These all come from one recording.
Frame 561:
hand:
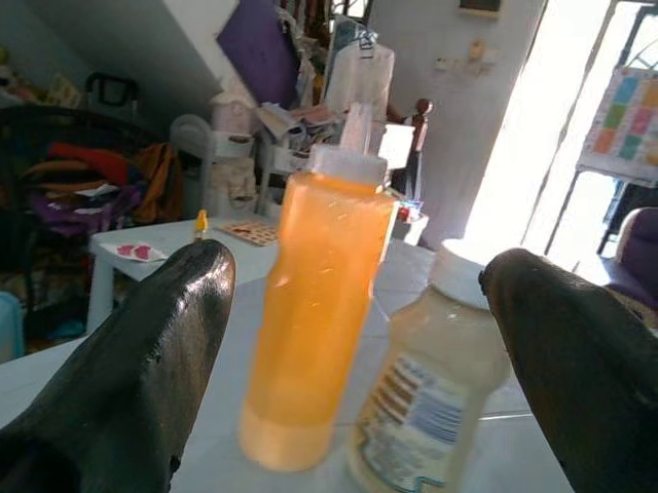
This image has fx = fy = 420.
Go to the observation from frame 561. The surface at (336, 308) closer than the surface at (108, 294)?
Yes

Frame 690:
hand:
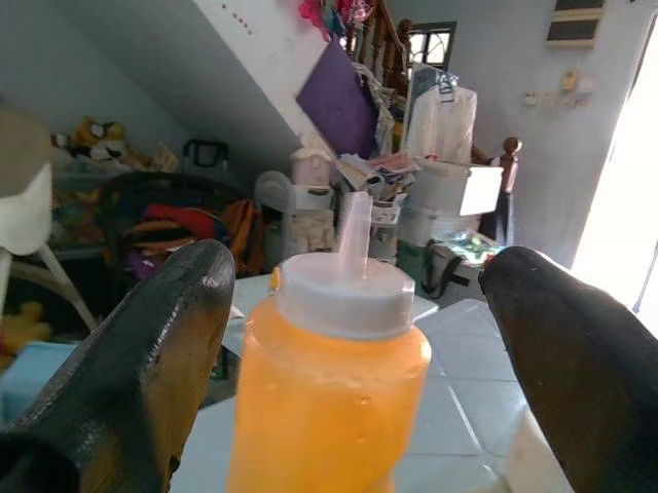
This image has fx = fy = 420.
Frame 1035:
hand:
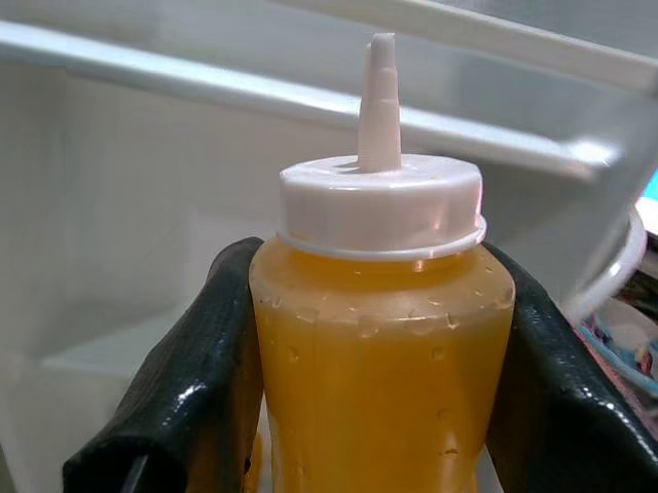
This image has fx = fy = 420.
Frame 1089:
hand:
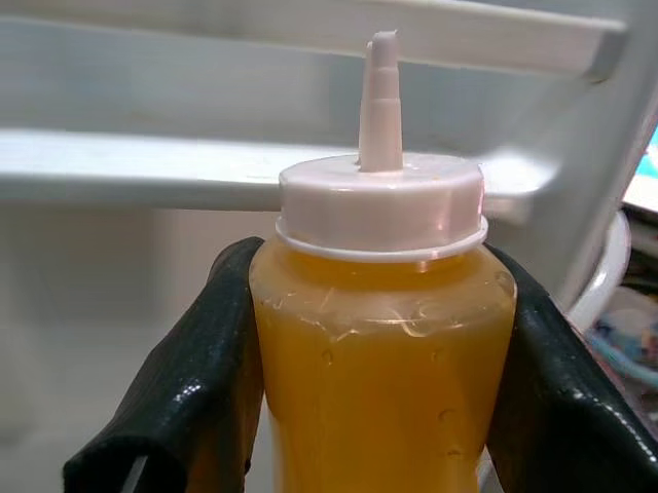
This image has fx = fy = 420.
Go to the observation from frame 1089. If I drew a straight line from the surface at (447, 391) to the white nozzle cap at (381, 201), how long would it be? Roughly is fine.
The 3D distance between the surface at (447, 391) and the white nozzle cap at (381, 201) comes to 3 centimetres.

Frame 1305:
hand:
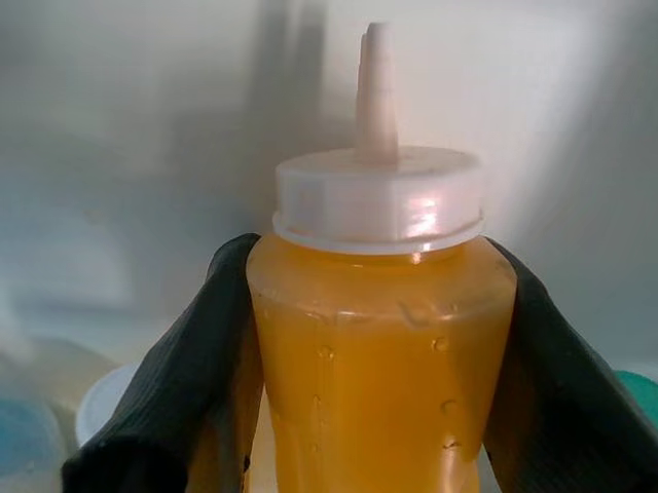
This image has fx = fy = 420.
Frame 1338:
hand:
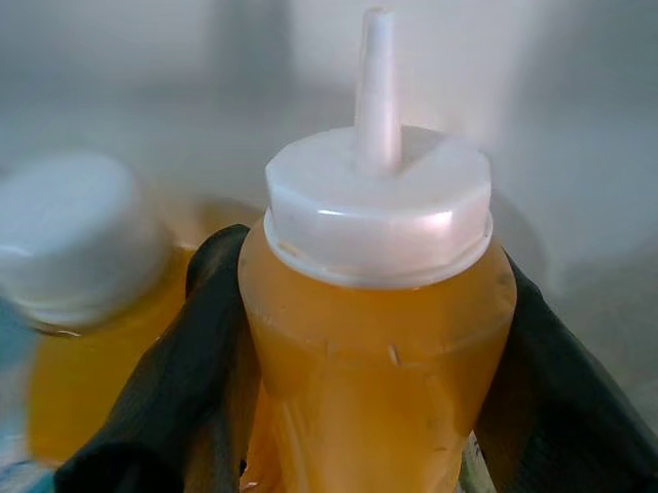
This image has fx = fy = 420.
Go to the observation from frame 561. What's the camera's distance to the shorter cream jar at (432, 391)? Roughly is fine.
The shorter cream jar at (432, 391) appears at a camera distance of 19 centimetres.

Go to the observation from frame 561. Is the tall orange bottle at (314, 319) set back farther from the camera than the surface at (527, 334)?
Yes

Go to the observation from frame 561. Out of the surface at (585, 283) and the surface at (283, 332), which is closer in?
Of the surface at (585, 283) and the surface at (283, 332), nearest the camera position is the surface at (585, 283).

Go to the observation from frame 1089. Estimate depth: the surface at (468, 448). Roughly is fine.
From the lens, the surface at (468, 448) is about 7 centimetres away.

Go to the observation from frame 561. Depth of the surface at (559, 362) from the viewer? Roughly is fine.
The surface at (559, 362) appears at a camera distance of 7 centimetres.

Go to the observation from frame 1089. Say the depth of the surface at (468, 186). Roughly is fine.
The surface at (468, 186) is at a depth of 7 centimetres.

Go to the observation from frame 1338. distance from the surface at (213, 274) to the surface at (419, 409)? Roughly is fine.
Straight-line distance, the surface at (213, 274) to the surface at (419, 409): 4 centimetres.

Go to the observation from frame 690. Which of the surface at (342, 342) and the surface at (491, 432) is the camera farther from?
Given the surface at (342, 342) and the surface at (491, 432), the farther one from the lens is the surface at (491, 432).

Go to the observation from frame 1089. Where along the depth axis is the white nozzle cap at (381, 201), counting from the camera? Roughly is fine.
The depth of the white nozzle cap at (381, 201) is 6 centimetres.

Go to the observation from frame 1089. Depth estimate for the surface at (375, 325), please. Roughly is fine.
The camera sees the surface at (375, 325) at a depth of 6 centimetres.

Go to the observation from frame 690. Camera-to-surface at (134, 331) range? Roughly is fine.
The camera sees the surface at (134, 331) at a depth of 6 centimetres.

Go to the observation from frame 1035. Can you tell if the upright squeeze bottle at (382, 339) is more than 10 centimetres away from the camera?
No

